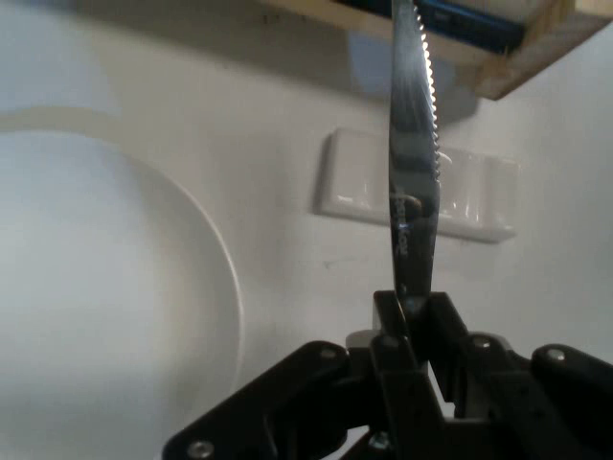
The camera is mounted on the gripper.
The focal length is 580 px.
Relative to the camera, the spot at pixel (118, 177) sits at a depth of 28 centimetres.
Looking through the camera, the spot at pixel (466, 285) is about 32 centimetres away.
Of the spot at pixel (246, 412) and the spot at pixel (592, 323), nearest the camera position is the spot at pixel (246, 412).
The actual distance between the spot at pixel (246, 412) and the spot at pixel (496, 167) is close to 23 centimetres.
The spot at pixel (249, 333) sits 30 centimetres from the camera.
